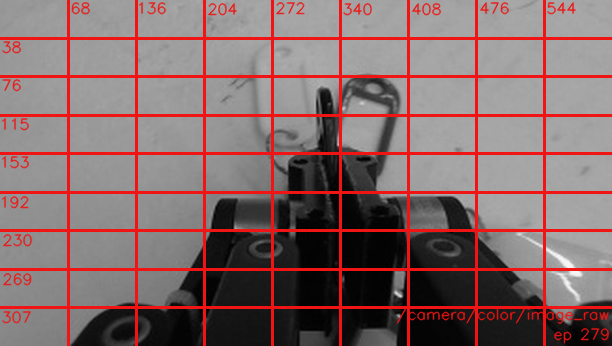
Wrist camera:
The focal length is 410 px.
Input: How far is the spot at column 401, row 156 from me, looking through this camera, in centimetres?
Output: About 14.4 cm
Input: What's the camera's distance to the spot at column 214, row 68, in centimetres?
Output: About 15.6 cm
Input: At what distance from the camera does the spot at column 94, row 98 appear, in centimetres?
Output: About 14.6 cm
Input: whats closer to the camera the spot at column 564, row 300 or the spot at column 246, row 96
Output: The spot at column 564, row 300
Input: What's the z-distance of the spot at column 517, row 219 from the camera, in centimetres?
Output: About 13.7 cm
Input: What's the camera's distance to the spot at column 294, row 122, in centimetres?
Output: About 14.6 cm
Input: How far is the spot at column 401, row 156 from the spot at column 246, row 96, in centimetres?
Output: About 6.1 cm
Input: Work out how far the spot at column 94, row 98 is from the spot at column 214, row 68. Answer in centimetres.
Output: About 4.6 cm
